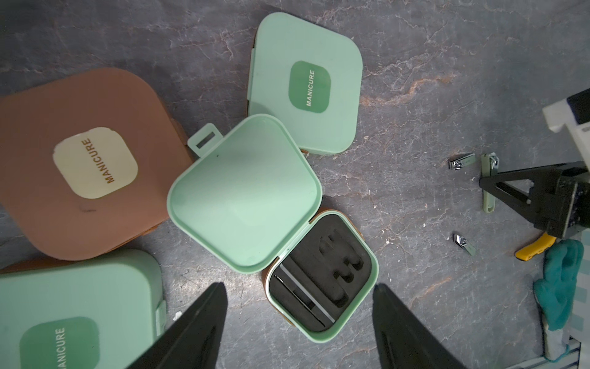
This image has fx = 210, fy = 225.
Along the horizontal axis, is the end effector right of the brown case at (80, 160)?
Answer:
yes
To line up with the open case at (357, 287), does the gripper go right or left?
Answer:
right
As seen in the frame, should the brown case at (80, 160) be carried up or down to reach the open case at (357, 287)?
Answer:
down
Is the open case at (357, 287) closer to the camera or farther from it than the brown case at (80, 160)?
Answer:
farther
